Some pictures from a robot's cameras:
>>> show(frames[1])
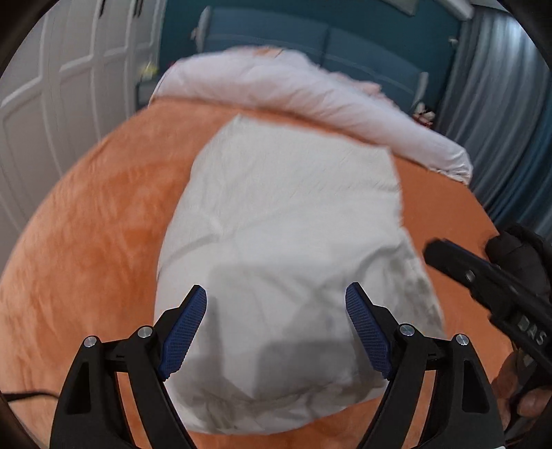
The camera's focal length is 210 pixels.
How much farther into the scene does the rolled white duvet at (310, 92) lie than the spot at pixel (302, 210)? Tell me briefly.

514 millimeters behind.

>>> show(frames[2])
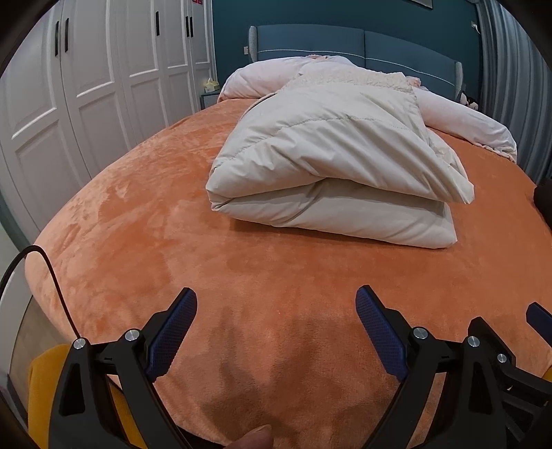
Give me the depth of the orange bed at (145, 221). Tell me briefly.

Around 232 millimeters.

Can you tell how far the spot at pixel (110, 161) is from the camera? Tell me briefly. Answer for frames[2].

Maybe 880 millimeters.

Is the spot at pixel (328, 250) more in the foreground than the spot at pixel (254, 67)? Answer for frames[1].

Yes.

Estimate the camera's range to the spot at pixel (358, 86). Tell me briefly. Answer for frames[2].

Looks like 214 millimeters.

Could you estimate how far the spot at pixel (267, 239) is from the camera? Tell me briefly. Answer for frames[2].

Close to 209 millimeters.

